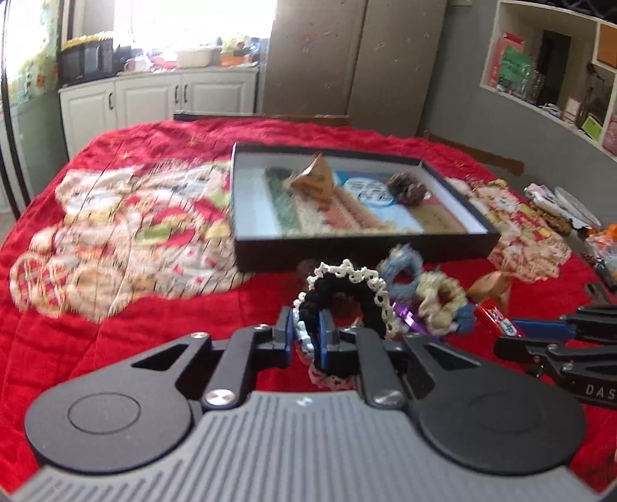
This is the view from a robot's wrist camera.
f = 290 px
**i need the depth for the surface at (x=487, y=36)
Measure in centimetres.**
Looks like 91.6 cm.

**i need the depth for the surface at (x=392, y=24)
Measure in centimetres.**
Looks like 108.7 cm.

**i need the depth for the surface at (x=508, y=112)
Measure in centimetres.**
Looks like 94.4 cm.

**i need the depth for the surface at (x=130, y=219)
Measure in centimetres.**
Looks like 28.4 cm.

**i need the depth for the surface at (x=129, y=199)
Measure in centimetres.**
Looks like 31.3 cm.

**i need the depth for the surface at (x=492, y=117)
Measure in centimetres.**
Looks like 104.4 cm.

